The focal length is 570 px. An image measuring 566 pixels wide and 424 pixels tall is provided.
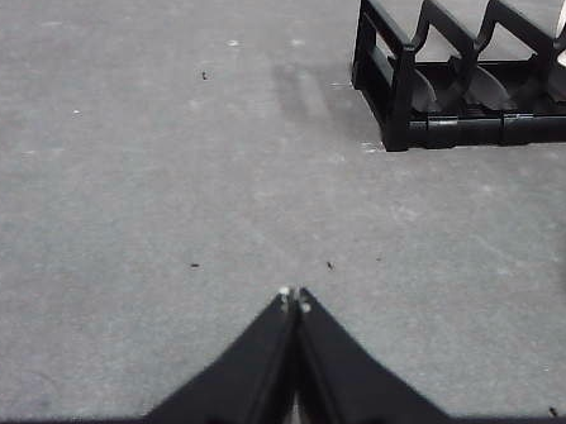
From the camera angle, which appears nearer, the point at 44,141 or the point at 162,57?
the point at 44,141

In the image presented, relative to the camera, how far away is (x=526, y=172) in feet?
1.29

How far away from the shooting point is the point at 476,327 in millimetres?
280

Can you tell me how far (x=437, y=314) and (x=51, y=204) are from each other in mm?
227

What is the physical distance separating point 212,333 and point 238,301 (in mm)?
23

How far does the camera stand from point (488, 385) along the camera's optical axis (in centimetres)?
25.4

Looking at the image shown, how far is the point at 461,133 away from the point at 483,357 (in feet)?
0.64

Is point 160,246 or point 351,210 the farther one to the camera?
point 351,210

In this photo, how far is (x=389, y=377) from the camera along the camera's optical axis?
0.295 ft

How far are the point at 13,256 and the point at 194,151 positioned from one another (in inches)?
5.39

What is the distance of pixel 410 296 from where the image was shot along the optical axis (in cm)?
29.4

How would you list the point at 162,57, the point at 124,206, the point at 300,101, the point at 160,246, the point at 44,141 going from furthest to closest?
the point at 162,57, the point at 300,101, the point at 44,141, the point at 124,206, the point at 160,246

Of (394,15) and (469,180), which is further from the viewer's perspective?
(394,15)

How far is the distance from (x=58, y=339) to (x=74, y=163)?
149 mm

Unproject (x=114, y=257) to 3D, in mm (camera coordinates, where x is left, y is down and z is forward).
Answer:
(89, 24, 309)

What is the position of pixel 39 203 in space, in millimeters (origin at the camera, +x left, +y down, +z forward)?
(143, -5, 344)

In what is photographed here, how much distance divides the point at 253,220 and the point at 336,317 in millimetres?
85

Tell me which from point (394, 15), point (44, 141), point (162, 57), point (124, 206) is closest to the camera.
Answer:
point (124, 206)

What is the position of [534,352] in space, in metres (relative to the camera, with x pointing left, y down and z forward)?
(-0.117, 0.065, 0.269)

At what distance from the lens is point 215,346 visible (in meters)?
0.27

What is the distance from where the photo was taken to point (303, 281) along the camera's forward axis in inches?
11.80

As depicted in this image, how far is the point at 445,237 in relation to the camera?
33.3 cm

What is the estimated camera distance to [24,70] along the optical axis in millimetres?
489
